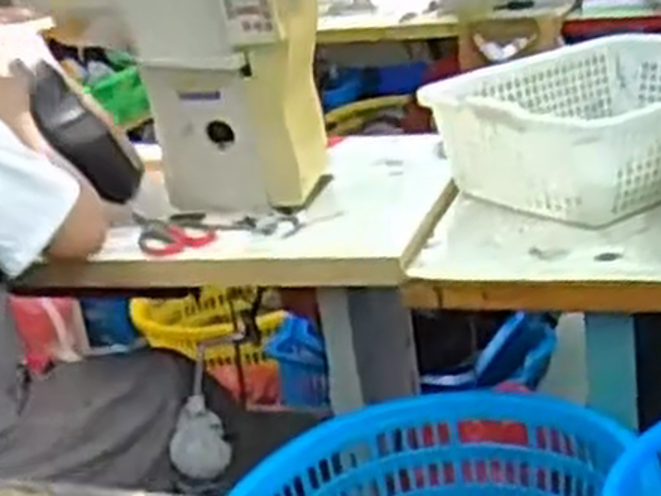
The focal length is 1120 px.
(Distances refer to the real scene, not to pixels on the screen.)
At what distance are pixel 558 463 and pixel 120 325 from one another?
1479 mm

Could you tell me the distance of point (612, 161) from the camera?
135.6 centimetres

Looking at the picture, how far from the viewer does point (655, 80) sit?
1.69 m

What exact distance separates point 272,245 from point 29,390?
34.5 cm

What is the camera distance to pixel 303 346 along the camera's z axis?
6.800 ft

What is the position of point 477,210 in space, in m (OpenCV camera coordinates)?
(0.203, -0.051, 1.536)

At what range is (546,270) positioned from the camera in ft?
4.34

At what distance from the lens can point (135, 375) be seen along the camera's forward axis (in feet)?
5.12

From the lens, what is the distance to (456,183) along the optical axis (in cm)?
159.1

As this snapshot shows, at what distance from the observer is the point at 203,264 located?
56.06 inches

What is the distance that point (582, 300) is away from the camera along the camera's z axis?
130.1cm

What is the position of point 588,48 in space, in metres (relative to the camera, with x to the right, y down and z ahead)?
(0.398, -0.306, 1.731)

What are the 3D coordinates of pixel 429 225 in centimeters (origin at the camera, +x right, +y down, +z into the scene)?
(13.1, -2.9, 147.9)

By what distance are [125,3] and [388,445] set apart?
25.36 inches

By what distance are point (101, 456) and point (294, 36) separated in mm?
587

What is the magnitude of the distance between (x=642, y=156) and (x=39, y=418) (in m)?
0.80

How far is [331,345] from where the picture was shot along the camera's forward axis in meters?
1.55

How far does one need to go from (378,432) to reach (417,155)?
0.53 meters
